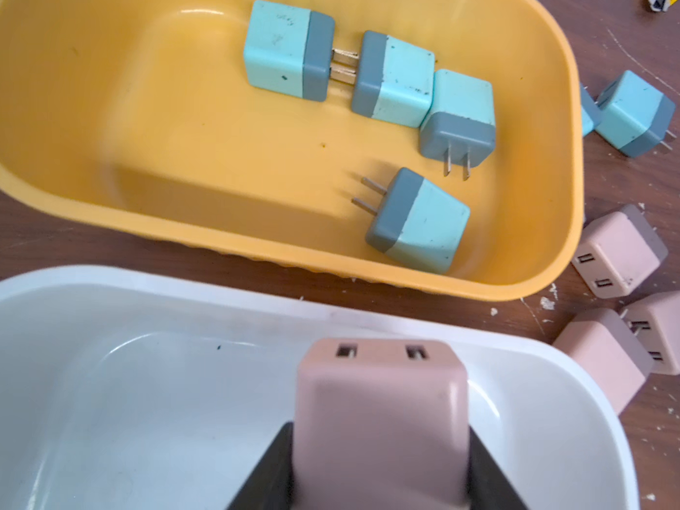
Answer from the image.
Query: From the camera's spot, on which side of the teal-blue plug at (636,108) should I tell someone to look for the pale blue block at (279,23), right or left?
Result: Left
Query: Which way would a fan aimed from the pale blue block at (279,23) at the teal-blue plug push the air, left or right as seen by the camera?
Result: Right
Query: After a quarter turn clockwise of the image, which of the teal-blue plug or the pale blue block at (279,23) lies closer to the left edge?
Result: The teal-blue plug
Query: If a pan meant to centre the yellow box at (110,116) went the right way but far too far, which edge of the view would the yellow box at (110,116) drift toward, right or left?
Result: Right
